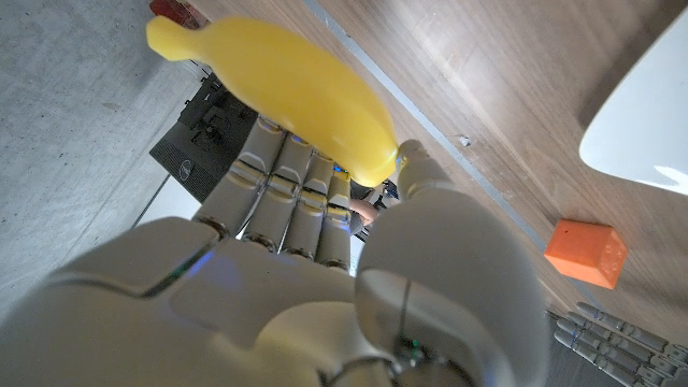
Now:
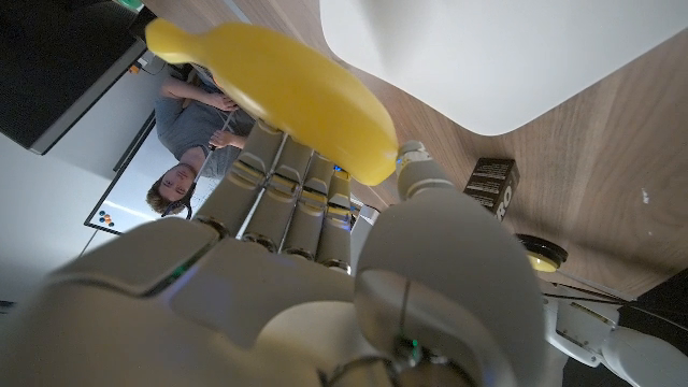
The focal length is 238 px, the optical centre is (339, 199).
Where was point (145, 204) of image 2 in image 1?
hidden
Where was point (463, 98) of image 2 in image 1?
out of view
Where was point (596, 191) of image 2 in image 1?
out of view
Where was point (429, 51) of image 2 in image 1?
out of view
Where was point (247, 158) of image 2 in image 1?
on the gripper
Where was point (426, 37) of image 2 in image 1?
out of view
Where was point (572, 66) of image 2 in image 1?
out of view
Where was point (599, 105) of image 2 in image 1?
out of view
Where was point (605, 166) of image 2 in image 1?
out of view
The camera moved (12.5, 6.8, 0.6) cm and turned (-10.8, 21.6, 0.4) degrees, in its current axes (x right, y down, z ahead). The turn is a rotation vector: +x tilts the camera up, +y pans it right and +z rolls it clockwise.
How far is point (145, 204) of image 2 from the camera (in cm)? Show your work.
Same point in image 1: hidden, so can't triangulate
Depth ≈ 171.3 cm
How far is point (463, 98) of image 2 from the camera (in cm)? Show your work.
Same point in image 1: out of view, so can't triangulate
Depth ≈ 21.9 cm
